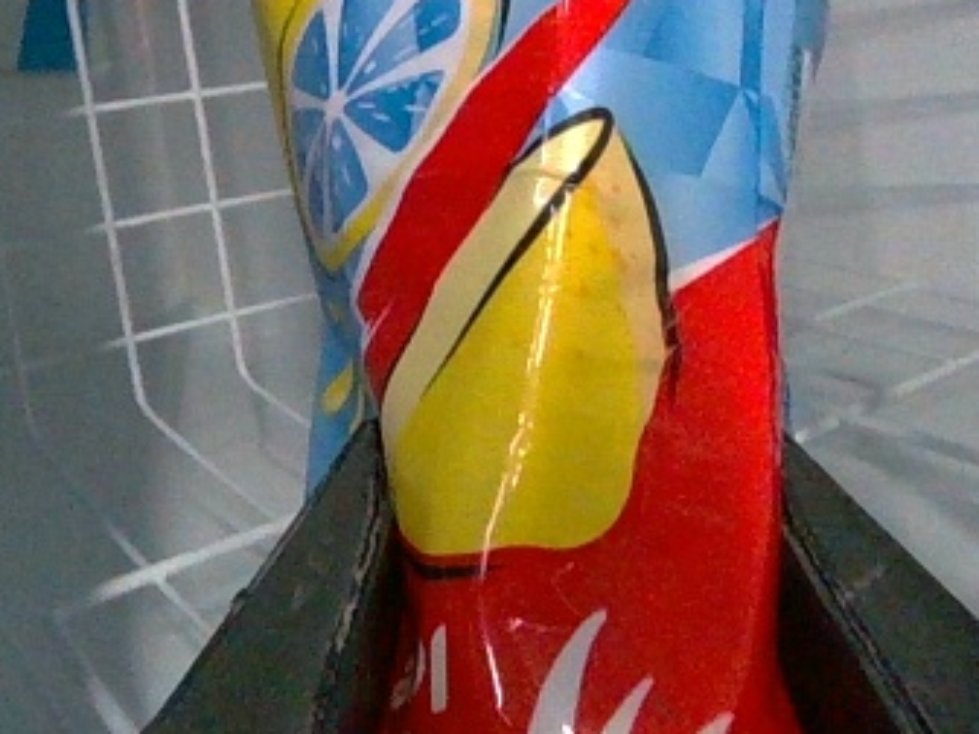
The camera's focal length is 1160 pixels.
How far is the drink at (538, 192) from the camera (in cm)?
8.9
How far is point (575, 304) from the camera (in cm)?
7.9
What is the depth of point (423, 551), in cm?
7.8
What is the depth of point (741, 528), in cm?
7.8
